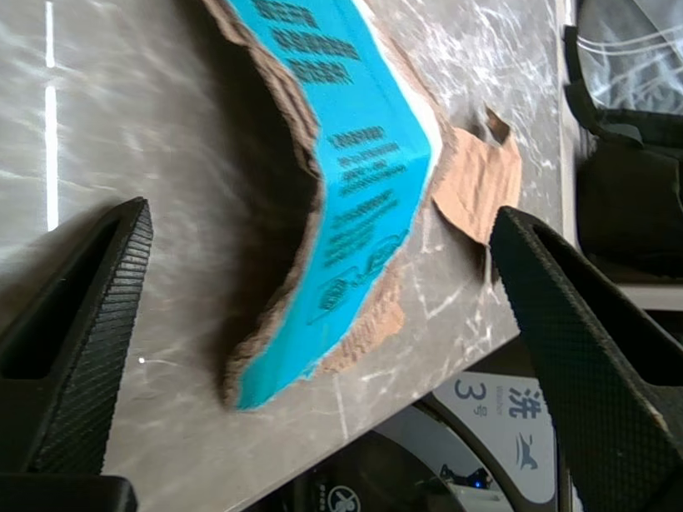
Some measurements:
Measured from the camera, point (x=241, y=216) is 7 inches away.
Along the camera's viewing axis, point (x=406, y=266) is 11 inches out.
Point (x=317, y=390) sits 8 inches from the camera.
Seen from the camera, point (x=53, y=252) lies at a depth of 4 inches.
The straight-line distance between point (x=596, y=15) and point (x=224, y=464) is 33 inches.
From where the picture was taken, point (x=596, y=15) is about 31 inches away.
The image puts point (x=217, y=303) at a depth of 6 inches.
